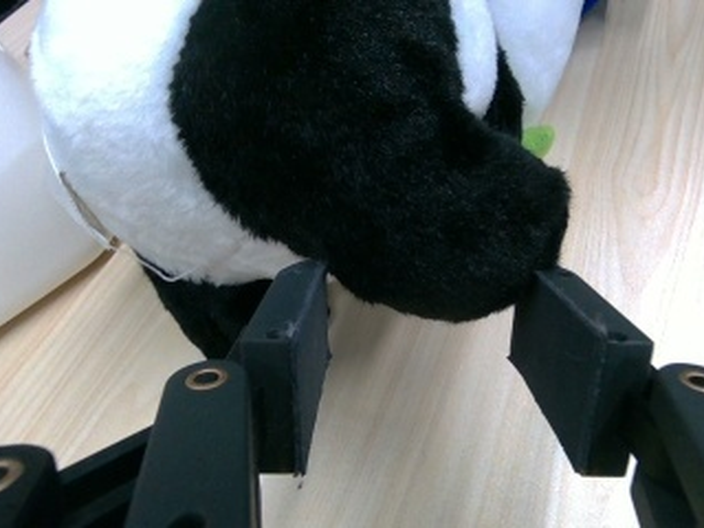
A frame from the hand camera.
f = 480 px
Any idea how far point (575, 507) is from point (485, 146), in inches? 5.2 in
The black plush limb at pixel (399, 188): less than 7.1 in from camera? Yep
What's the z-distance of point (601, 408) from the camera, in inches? 2.8 in
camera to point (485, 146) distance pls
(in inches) 3.3 in
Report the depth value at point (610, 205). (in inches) 8.3 in
